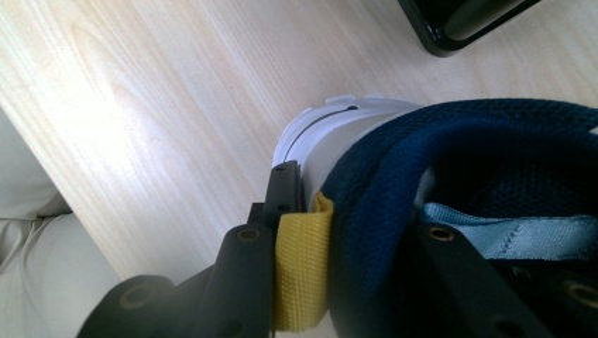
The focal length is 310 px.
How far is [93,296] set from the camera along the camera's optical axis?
0.955 feet

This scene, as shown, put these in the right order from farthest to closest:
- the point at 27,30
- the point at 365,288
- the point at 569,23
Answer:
1. the point at 27,30
2. the point at 569,23
3. the point at 365,288

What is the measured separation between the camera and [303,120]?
0.168 metres

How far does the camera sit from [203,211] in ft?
0.621

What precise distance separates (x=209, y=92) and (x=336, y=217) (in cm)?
13.6

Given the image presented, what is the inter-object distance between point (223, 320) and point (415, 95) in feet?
0.520

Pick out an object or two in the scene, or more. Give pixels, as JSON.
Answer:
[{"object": "navy collar", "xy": [459, 141]}]

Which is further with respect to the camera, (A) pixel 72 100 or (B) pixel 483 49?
(A) pixel 72 100

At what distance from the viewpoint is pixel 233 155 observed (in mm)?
184

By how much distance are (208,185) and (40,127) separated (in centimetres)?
11.4

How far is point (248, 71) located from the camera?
17.7 centimetres

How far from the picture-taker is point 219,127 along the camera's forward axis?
0.183 metres

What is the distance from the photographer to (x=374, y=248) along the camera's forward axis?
2.69 inches

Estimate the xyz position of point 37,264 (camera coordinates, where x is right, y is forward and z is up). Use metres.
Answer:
(-0.268, 0.312, -0.098)

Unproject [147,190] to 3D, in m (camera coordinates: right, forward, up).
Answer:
(-0.094, 0.190, -0.014)

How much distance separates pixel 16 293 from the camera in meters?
0.300

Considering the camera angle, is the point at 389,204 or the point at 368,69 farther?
the point at 368,69
